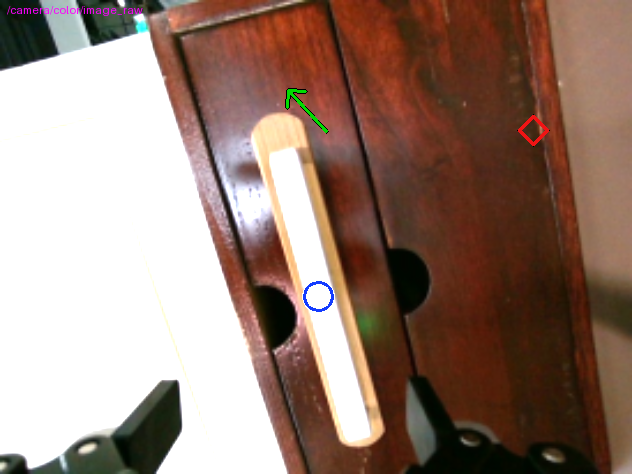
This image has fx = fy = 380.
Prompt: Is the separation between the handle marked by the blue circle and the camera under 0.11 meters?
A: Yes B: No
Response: B: No

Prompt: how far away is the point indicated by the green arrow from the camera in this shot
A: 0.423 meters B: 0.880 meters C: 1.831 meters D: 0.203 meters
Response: D: 0.203 meters

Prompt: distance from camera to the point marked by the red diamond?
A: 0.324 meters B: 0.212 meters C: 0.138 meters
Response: B: 0.212 meters

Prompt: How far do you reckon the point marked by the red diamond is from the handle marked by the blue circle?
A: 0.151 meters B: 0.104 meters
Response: A: 0.151 meters

